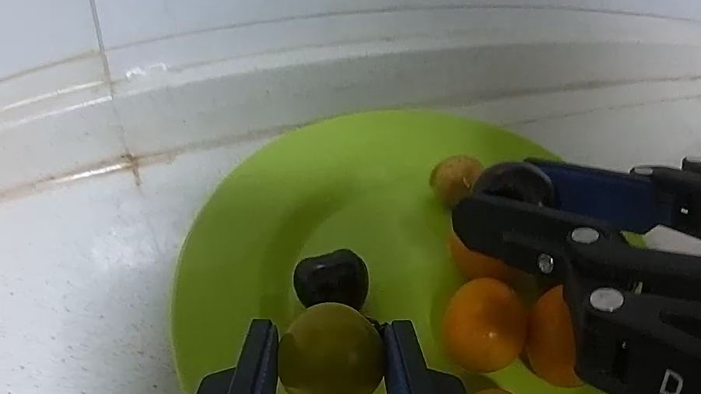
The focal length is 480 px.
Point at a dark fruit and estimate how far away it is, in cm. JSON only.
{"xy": [338, 276], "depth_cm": 17.4}
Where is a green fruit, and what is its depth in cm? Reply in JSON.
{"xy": [329, 350], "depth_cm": 10.6}
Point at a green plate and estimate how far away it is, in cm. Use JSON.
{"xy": [346, 181], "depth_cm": 22.9}
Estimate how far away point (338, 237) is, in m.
0.212
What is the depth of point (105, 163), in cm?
23.8
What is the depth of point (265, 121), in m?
0.259
